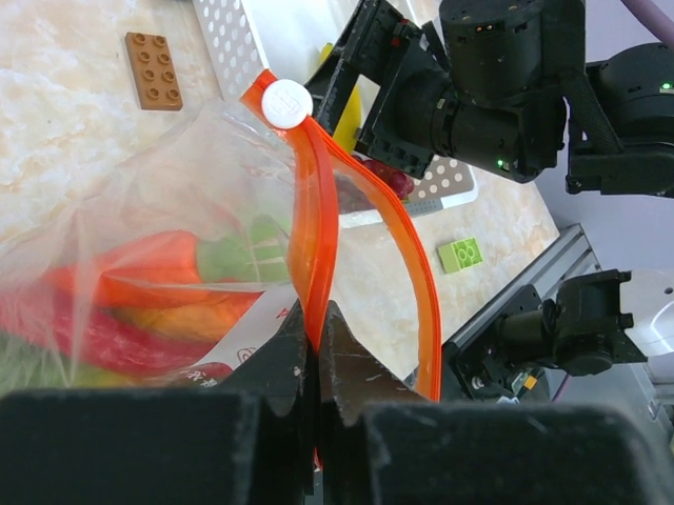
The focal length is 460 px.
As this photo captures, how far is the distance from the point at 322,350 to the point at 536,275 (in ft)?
1.969

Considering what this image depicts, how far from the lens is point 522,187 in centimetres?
67.8

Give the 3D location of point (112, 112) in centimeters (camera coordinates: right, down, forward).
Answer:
(-17.2, -10.7, 33.8)

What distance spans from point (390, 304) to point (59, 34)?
0.363 meters

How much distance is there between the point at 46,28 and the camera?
32.4 centimetres

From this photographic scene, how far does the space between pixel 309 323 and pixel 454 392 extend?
40.4cm

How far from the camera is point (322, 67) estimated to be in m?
0.356

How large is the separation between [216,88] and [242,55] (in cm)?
6.1

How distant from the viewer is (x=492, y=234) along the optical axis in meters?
0.598

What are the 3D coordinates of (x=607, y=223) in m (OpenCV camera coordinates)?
(0.419, -0.045, 0.721)

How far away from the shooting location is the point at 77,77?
1.078ft

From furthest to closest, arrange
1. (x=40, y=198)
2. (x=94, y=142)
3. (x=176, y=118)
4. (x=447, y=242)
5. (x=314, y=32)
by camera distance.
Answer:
(x=447, y=242), (x=314, y=32), (x=176, y=118), (x=94, y=142), (x=40, y=198)

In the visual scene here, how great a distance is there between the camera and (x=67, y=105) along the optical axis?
32.0 centimetres

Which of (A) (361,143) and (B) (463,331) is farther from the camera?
(B) (463,331)

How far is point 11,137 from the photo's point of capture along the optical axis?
0.291 metres

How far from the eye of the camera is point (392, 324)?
17.81 inches

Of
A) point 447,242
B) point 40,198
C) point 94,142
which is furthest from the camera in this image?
point 447,242

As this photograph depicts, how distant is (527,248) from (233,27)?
482mm

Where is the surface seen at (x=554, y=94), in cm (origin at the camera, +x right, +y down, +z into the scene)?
(11.8, -8.6, 25.1)

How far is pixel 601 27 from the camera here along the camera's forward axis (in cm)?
62.2

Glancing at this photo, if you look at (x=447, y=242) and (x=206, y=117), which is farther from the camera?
(x=447, y=242)

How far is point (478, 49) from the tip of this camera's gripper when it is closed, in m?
0.171

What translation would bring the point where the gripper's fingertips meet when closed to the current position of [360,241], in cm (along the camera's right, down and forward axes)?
(3.0, -3.0, 30.7)

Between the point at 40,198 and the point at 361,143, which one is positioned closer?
the point at 40,198

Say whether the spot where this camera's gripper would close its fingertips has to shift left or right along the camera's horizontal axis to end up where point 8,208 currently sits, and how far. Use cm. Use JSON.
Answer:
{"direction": "left", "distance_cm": 20.4}

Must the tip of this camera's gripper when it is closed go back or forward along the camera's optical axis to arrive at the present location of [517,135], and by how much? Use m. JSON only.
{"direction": "forward", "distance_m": 0.123}

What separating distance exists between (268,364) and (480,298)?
494 mm
